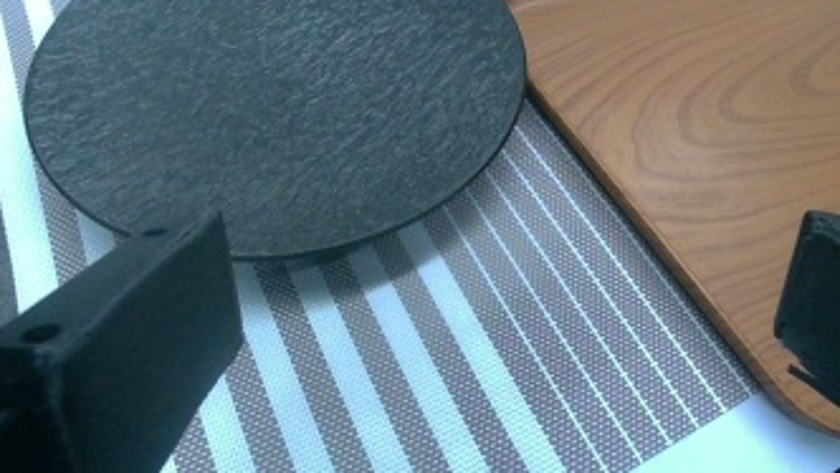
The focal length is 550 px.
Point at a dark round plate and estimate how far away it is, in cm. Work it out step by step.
Pixel: (299, 104)
Opposite edges: (26, 117), (514, 117)
Span in the image = 514 - 26 = 488 px
Real span ≈ 19.3 cm
Distance = focal length * real span / span in the image = 550 * 19.3 / 488 = 21.8 cm
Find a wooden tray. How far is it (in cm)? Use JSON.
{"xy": [757, 99], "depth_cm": 26.4}
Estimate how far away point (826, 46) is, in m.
0.286
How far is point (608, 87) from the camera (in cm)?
26.4
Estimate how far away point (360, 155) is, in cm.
22.1
